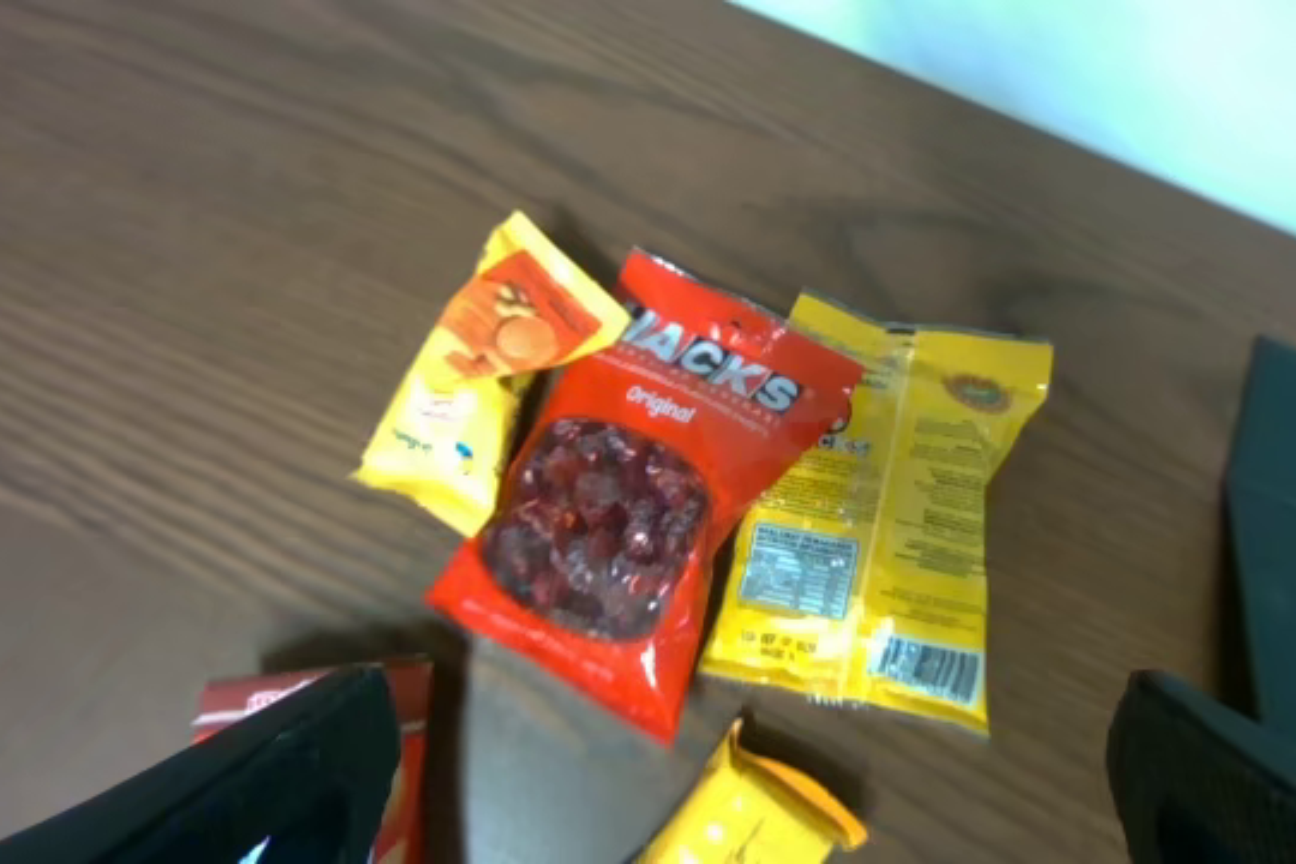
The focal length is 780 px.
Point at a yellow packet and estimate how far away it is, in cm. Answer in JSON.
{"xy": [850, 625], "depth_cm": 29.6}
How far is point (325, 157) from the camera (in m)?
0.36
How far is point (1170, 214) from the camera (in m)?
0.39
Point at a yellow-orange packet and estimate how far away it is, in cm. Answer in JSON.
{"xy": [759, 814], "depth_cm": 27.8}
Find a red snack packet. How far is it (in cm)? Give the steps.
Location: (685, 411)
Edge pixels: (549, 667), (754, 309)
Span in the image = sqrt((754 - 549)**2 + (667 - 309)**2) = 413 px
True span ~ 16.7 cm
Distance = focal length * true span / span in the image = 780 * 16.7 / 413 = 31.5 cm
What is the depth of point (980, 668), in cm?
29.7
